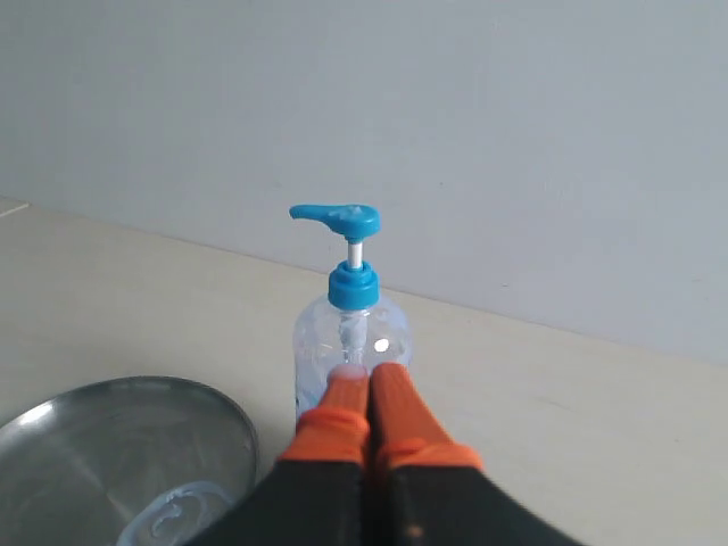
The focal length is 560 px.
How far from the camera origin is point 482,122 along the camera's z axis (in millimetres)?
581

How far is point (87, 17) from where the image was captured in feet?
2.410

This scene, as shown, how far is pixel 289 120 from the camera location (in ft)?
2.224

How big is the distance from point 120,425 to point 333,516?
52.3 centimetres

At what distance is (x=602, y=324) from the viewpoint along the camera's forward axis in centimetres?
63.1

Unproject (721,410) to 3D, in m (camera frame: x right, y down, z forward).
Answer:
(0.342, 0.152, 0.539)

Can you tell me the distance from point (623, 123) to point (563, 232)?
127 mm

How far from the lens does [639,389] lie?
1.849ft

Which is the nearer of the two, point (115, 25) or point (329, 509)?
point (329, 509)

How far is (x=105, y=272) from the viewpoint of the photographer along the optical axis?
0.769 m

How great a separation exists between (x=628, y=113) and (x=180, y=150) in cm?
55.7

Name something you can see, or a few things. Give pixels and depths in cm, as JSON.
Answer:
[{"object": "bottle", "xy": [354, 313], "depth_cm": 35.8}, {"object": "plate", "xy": [115, 456], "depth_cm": 49.2}]

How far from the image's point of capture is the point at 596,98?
0.527m

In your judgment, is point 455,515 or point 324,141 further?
point 324,141

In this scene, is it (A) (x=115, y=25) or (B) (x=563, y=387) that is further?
(A) (x=115, y=25)

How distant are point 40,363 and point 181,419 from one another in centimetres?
19.2

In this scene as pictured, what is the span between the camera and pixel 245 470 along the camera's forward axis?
1.561ft

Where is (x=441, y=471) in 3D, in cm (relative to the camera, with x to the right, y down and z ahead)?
(1.1, 3.0, 7.7)
